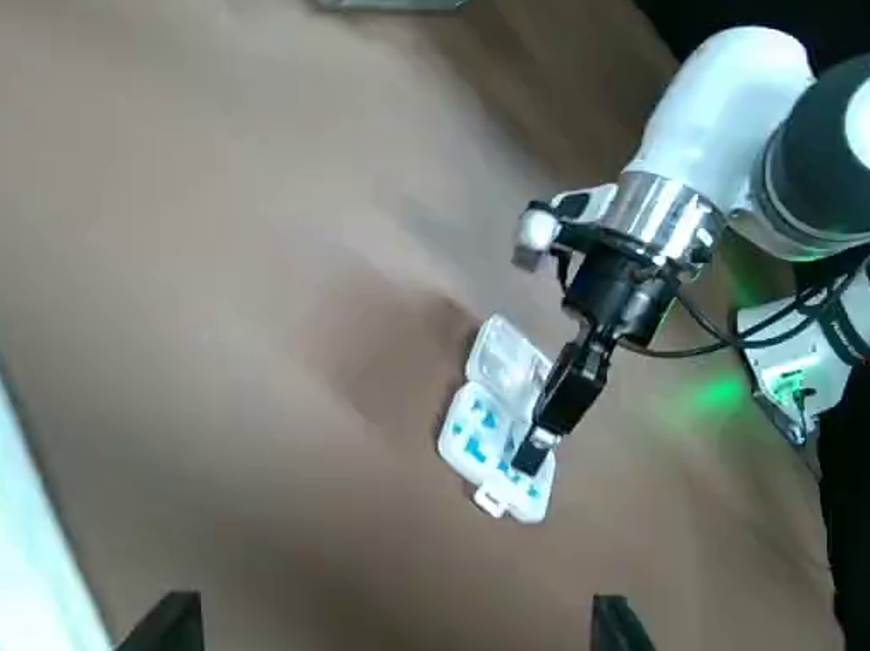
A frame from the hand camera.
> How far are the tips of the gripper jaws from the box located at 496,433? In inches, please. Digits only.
14.8
